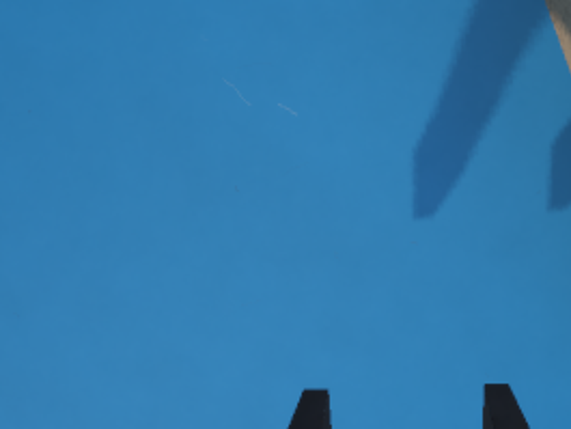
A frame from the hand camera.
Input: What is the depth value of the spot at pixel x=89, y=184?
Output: Seen from the camera, the spot at pixel x=89, y=184 lies at a depth of 0.203 m.
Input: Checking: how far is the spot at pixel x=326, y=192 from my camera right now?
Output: The spot at pixel x=326, y=192 has a depth from the camera of 0.193 m.
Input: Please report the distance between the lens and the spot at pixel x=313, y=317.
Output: The camera depth at the spot at pixel x=313, y=317 is 0.206 m.
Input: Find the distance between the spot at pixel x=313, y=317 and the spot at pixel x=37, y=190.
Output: The spot at pixel x=37, y=190 lies at a distance from the spot at pixel x=313, y=317 of about 0.095 m.
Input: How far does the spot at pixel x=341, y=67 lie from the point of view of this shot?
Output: The spot at pixel x=341, y=67 is at a depth of 0.181 m.
